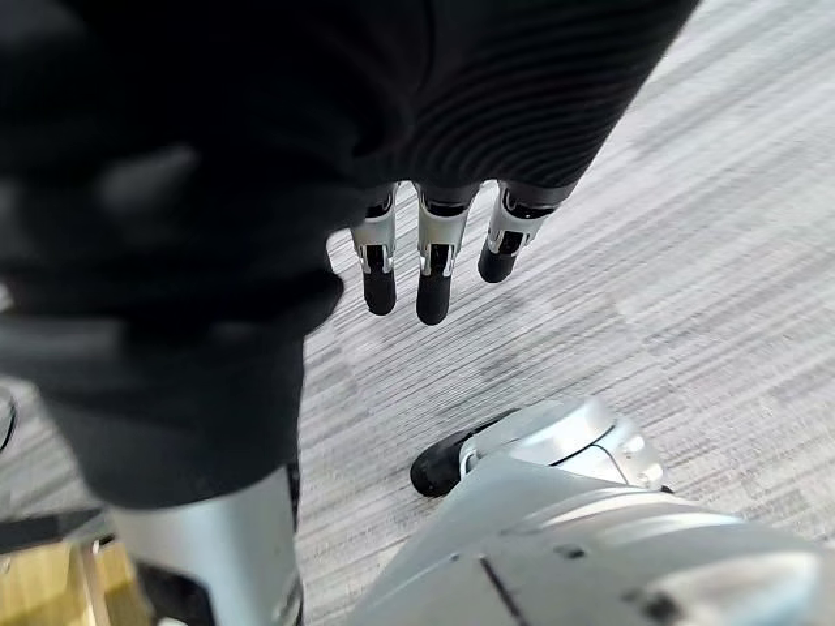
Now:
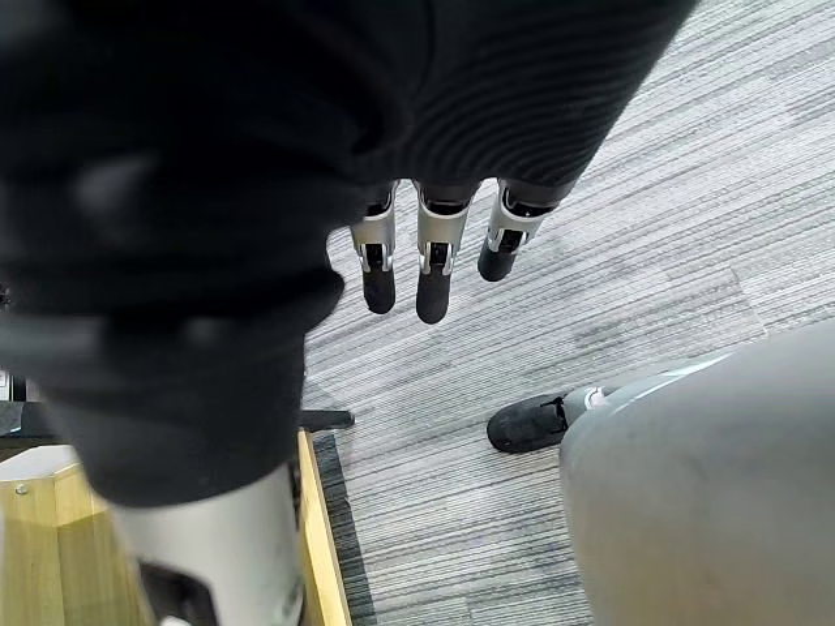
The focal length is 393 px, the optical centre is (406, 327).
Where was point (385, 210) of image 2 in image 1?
on the gripper
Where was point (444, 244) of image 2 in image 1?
on the gripper
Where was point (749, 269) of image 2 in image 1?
[621, 291]
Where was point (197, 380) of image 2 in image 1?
on the gripper
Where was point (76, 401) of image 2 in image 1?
on the gripper
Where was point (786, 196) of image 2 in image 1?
[642, 222]
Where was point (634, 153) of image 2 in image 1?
hidden
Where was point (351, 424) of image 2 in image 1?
hidden
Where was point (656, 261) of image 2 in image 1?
[541, 293]
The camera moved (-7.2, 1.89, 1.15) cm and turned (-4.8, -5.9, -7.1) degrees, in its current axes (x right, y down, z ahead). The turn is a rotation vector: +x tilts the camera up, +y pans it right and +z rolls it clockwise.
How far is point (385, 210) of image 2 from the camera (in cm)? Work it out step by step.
In image 1: it moves with the camera, so can't triangulate
Depth ≈ 11.5 cm
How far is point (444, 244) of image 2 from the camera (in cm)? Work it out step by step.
In image 1: it moves with the camera, so can't triangulate
Depth ≈ 14.9 cm
